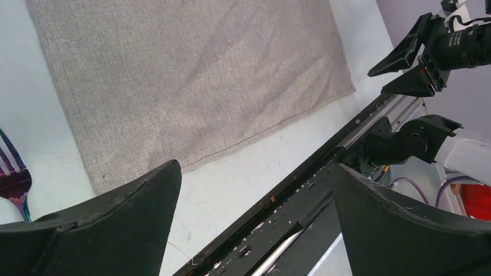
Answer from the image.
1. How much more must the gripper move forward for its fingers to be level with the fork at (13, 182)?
around 3.6 cm
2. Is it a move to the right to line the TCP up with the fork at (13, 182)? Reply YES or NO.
NO
